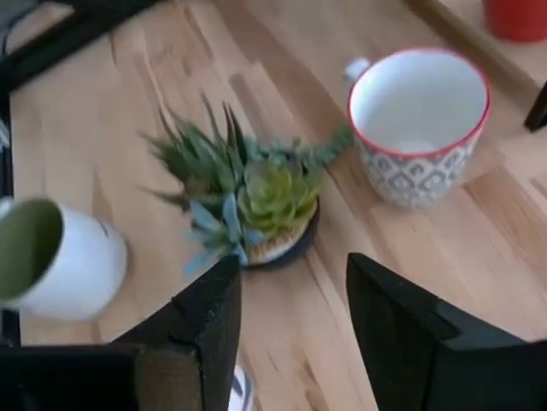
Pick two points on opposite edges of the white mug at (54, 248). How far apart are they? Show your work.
Real size ≈ 9.6 cm
Endpoints: (40, 315), (63, 207)
Size in the image = sqrt((63 - 40)^2 + (315 - 207)^2) = 110 px
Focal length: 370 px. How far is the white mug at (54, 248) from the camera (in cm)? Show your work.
Distance from the camera = focal length * real size / size in the image = 370 * 9.6 / 110 = 32.3 cm
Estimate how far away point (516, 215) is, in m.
0.284
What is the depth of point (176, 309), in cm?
7.0
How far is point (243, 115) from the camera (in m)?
0.410
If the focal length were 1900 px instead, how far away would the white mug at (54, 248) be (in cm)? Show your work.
Distance from the camera = focal length * real size / size in the image = 1900 * 9.6 / 110 = 165.8 cm
